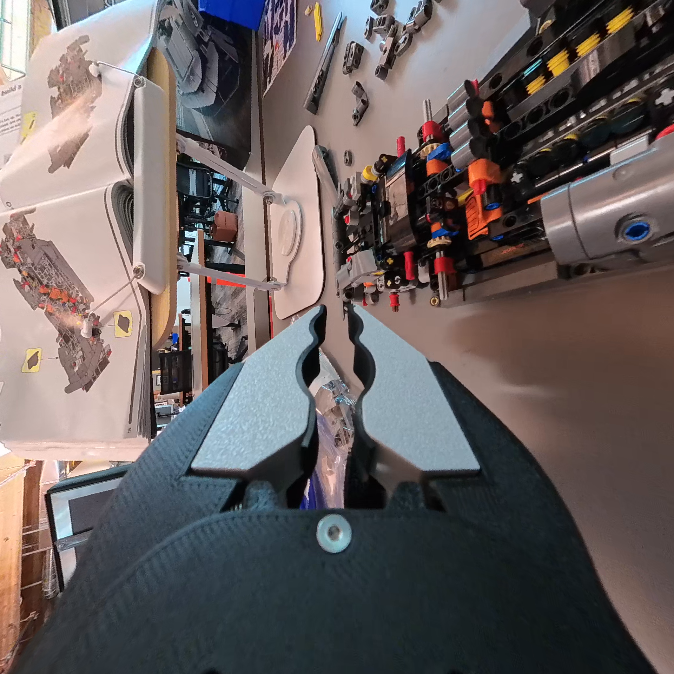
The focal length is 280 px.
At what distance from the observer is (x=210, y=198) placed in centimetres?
412.0

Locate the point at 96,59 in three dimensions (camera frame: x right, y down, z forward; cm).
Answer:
(-26.8, -31.0, 31.5)

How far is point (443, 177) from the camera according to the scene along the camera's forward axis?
145 millimetres

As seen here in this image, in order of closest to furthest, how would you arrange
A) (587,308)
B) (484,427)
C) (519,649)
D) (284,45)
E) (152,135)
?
(519,649)
(484,427)
(587,308)
(152,135)
(284,45)

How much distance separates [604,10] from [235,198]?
4.86 metres

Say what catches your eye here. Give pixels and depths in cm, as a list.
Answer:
- grey tabletop (547,401): 13.6 cm

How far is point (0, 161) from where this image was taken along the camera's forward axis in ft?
1.13

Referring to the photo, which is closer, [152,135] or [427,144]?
[427,144]

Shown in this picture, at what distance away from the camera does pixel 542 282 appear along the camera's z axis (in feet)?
0.41

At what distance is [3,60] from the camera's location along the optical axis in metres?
4.37

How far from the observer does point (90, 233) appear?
261 millimetres

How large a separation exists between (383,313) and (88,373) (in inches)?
11.52

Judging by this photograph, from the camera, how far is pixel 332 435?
0.27 m

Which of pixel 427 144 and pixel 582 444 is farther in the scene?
pixel 427 144

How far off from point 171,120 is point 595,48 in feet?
1.16

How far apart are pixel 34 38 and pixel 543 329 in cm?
806.1

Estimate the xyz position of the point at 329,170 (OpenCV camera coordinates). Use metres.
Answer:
(-0.008, -0.179, 0.304)

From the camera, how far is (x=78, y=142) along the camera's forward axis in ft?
0.91
